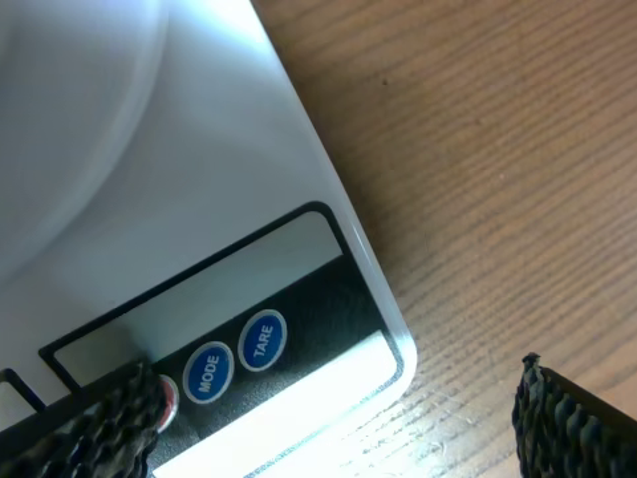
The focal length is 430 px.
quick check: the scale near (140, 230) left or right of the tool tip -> left
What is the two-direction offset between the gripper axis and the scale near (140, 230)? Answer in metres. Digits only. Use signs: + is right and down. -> (-0.041, -0.035)
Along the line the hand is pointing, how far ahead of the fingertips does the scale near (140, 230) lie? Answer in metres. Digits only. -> 0.009
